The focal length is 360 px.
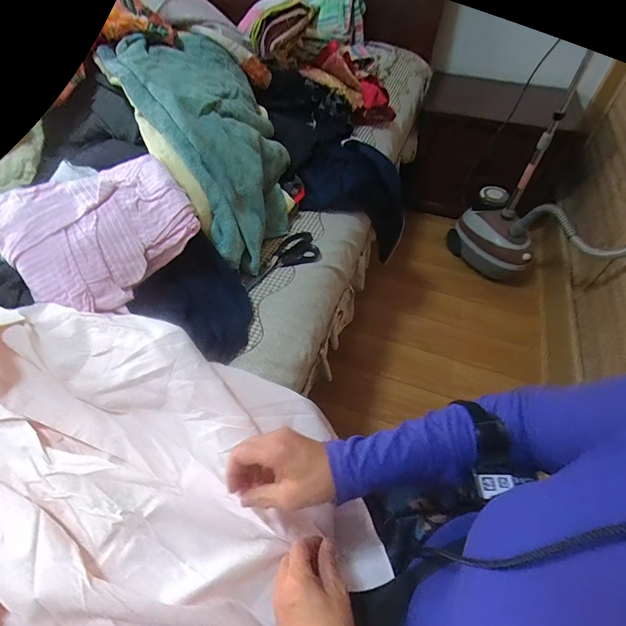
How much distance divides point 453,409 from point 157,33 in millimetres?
884

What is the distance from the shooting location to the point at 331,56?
112.5cm

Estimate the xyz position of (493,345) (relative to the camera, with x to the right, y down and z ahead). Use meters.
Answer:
(0.610, 0.109, 1.217)

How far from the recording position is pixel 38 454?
44.0cm

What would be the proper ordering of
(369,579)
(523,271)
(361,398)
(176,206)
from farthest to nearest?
1. (523,271)
2. (361,398)
3. (176,206)
4. (369,579)

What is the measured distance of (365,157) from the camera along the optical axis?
0.853m

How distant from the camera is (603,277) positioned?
3.349 ft

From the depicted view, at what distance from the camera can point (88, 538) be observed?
1.351 feet

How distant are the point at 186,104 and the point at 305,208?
1.026 feet

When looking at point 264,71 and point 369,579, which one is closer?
point 369,579

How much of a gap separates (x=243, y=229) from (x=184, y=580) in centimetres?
52.1

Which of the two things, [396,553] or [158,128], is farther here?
[158,128]

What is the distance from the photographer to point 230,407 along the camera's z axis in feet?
1.585

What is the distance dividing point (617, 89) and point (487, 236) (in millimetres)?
579

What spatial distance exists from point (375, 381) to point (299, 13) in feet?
3.474

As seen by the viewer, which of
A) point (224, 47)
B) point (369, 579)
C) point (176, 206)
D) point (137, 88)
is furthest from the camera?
point (224, 47)

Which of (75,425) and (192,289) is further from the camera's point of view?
(192,289)

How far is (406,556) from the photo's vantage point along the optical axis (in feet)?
1.490

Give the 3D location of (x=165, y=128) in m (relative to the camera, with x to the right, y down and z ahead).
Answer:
(-0.252, -0.316, 0.616)

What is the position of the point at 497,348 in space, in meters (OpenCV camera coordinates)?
(0.619, 0.119, 1.211)

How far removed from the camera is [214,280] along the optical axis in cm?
63.2

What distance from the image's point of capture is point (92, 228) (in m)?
0.555

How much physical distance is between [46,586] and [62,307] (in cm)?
34.7
